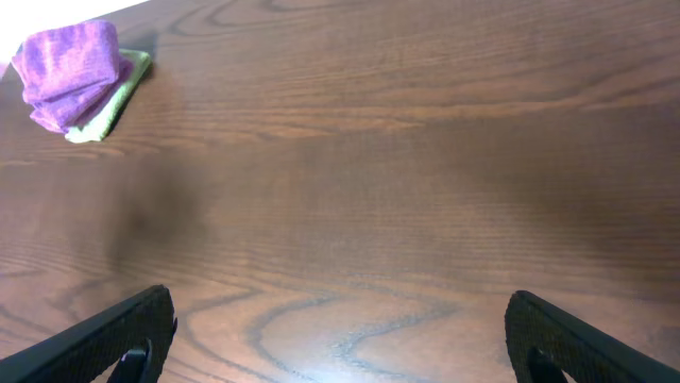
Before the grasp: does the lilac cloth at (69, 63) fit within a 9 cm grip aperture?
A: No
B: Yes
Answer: A
